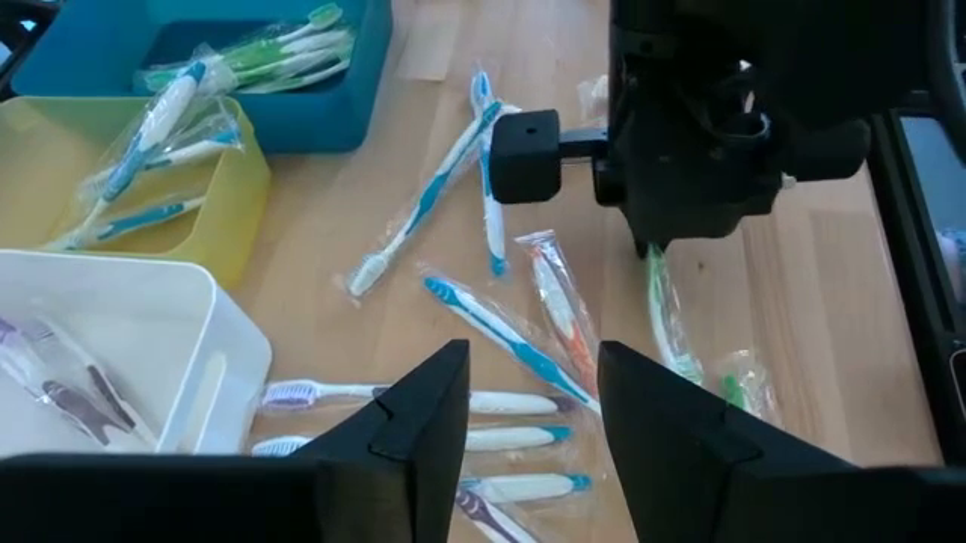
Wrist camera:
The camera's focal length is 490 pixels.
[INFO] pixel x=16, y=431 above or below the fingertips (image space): below
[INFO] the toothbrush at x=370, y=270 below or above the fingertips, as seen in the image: above
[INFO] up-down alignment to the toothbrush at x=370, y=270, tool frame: down 5.4 centimetres
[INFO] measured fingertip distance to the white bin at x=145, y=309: 30.2 centimetres
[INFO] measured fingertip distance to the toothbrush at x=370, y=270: 24.1 centimetres
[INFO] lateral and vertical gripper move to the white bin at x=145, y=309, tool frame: left 22.8 centimetres, then down 7.0 centimetres
